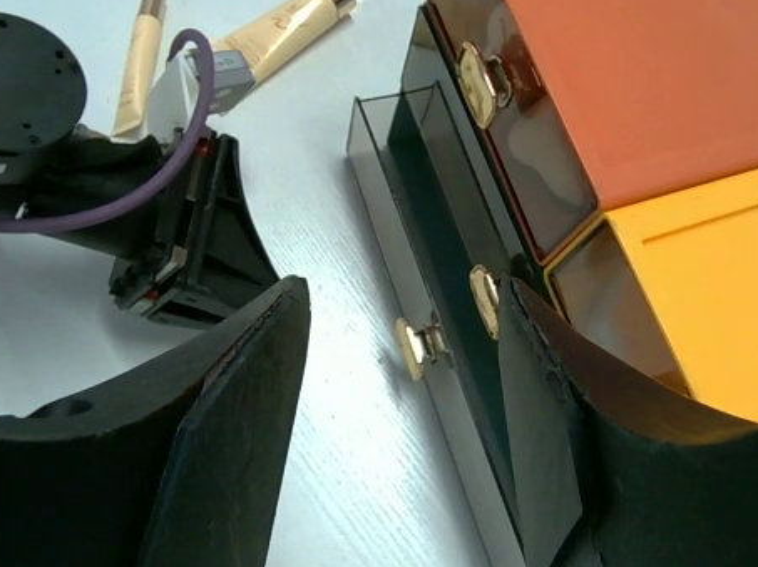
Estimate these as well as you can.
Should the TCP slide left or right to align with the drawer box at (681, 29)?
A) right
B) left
A)
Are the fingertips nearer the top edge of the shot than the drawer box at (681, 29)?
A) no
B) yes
A)
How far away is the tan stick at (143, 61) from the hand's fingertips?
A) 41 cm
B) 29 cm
A)
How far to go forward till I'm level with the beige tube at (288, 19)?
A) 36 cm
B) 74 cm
A)
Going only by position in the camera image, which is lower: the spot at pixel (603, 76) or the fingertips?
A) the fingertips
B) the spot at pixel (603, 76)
A)
